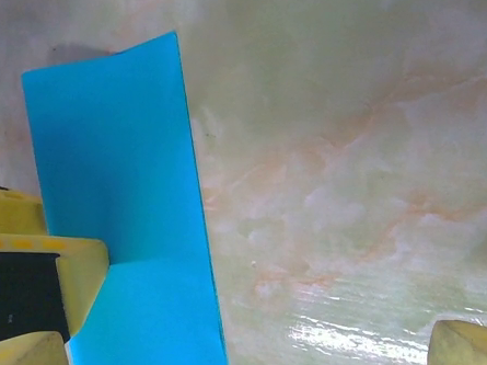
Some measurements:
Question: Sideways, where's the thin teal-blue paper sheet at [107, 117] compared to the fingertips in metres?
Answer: 0.059 meters left

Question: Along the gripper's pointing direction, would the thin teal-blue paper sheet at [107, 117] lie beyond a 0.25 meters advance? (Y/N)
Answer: N

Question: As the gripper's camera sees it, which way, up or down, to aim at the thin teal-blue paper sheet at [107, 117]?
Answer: Up

